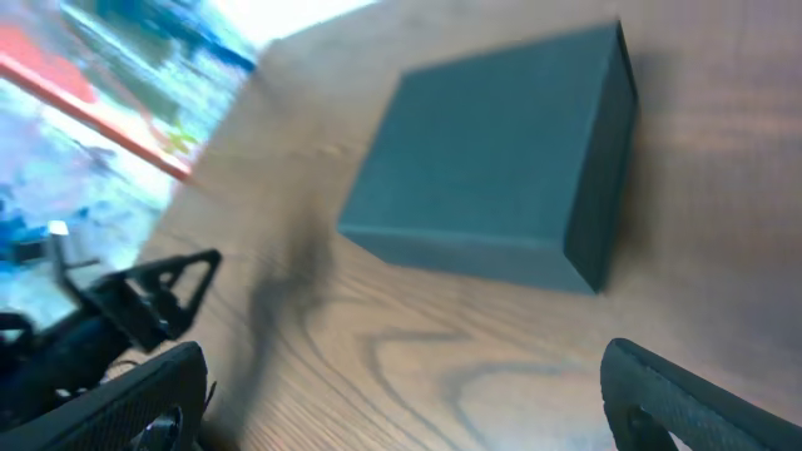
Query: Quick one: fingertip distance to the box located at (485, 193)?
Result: 19.5 cm
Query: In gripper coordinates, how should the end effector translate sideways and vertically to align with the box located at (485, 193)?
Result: right: 5.8 cm, down: 2.4 cm
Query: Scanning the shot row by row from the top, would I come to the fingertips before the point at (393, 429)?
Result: yes
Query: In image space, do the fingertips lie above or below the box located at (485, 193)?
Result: below
